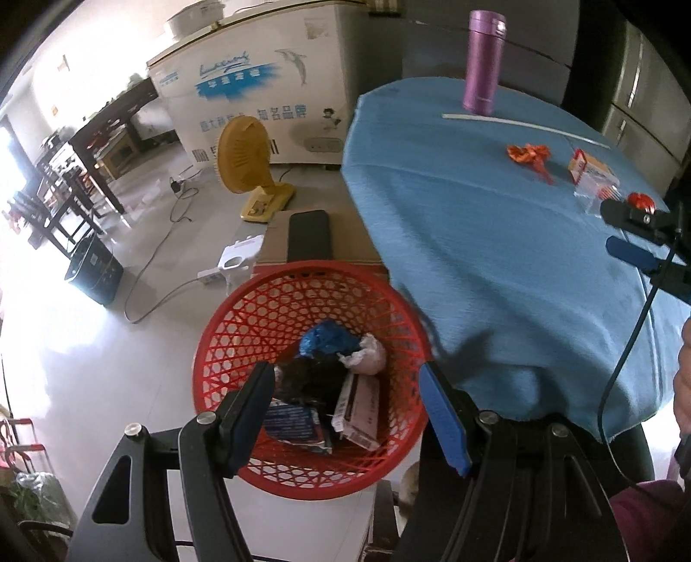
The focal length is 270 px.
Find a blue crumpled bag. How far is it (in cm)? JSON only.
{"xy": [328, 339], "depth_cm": 31.1}
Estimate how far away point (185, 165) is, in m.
1.52
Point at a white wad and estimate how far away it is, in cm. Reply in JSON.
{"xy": [367, 354], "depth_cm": 29.5}
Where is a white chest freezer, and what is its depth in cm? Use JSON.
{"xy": [259, 86], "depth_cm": 82.5}
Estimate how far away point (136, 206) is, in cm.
139.5
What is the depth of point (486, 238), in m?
0.22
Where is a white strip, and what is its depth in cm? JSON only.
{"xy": [518, 122], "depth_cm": 35.2}
